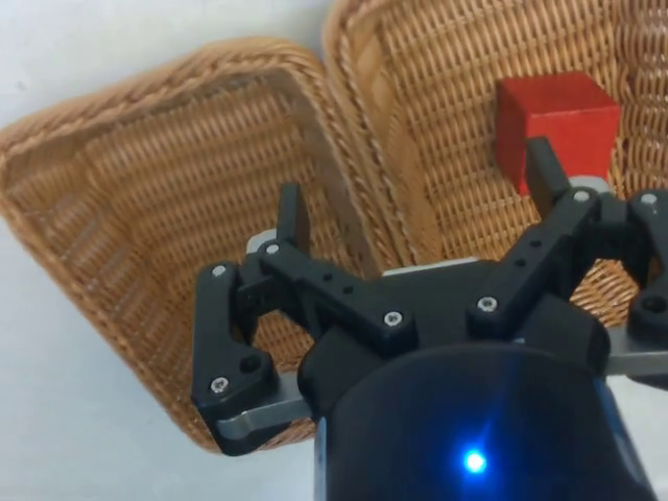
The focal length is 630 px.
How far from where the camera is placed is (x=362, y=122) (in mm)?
334

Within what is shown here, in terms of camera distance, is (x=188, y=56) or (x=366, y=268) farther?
(x=366, y=268)

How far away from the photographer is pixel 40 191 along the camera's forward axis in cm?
36.6

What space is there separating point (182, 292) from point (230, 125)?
140mm

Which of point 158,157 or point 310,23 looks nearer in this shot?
point 310,23

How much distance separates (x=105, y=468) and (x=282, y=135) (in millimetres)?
393

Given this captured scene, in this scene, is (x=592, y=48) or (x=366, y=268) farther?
(x=366, y=268)

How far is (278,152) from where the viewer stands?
401mm

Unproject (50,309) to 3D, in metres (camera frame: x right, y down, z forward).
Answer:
(-0.214, 0.036, 0.479)

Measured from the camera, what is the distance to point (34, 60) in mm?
363

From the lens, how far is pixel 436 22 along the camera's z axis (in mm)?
358

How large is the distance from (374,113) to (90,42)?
0.544ft

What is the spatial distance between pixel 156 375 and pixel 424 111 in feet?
0.838

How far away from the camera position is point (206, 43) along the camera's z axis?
1.195 ft

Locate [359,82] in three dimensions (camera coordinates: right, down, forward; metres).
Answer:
(0.012, -0.090, 0.321)

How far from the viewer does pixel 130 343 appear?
1.396 ft

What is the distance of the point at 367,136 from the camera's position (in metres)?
0.339

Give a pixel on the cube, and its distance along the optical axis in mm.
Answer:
[553, 117], 340 mm
